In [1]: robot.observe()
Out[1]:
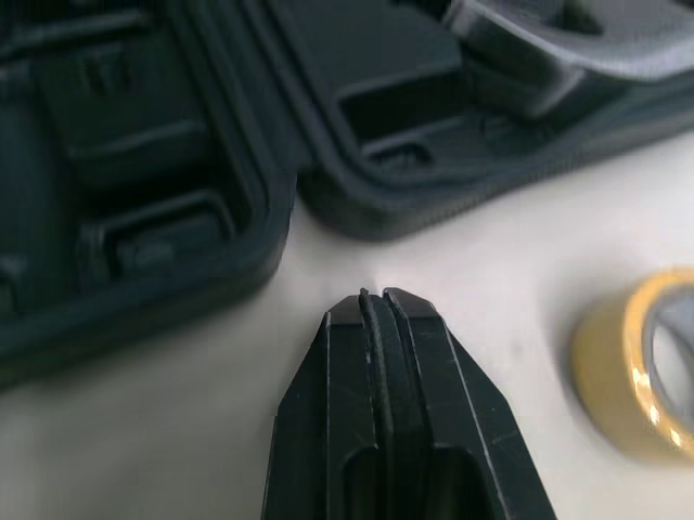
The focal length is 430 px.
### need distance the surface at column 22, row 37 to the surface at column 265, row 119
about 0.060 metres

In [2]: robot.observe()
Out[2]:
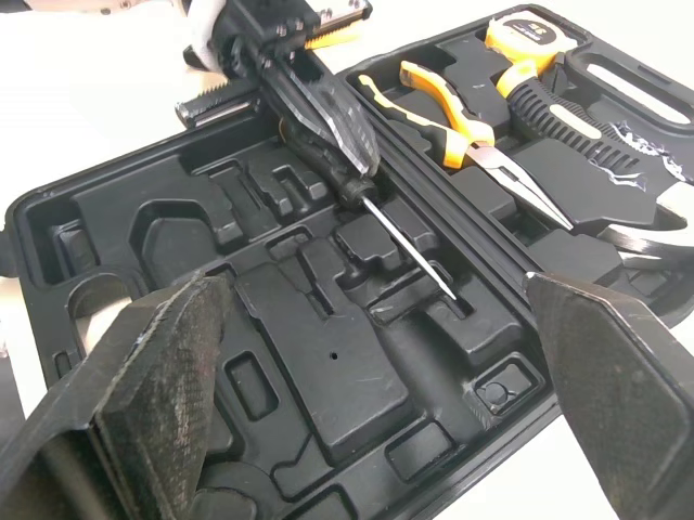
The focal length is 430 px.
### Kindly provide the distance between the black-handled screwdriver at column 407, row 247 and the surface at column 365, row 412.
about 0.079 metres

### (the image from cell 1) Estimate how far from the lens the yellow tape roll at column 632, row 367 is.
about 0.085 metres

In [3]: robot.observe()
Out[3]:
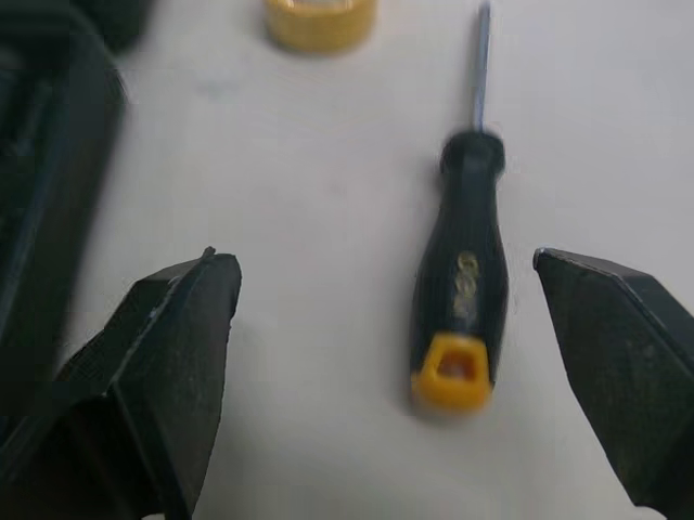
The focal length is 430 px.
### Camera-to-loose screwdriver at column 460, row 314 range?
about 0.105 metres

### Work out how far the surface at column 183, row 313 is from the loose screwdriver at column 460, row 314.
about 0.066 metres

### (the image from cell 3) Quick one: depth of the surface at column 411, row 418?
about 0.106 metres

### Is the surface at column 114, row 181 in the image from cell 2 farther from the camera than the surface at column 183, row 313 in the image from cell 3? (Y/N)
Y

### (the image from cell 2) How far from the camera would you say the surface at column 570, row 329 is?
about 0.081 metres

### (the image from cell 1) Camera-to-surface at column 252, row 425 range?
about 0.085 metres

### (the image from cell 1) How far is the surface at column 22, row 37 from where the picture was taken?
about 0.096 metres

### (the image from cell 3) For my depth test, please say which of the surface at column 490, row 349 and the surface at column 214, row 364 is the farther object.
the surface at column 490, row 349

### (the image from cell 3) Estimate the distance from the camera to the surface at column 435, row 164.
about 0.140 metres

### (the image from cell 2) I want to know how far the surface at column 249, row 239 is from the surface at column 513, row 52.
about 0.212 metres

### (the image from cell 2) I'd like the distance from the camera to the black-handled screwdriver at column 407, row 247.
about 0.204 metres

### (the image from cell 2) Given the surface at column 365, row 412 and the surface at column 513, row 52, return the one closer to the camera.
the surface at column 365, row 412

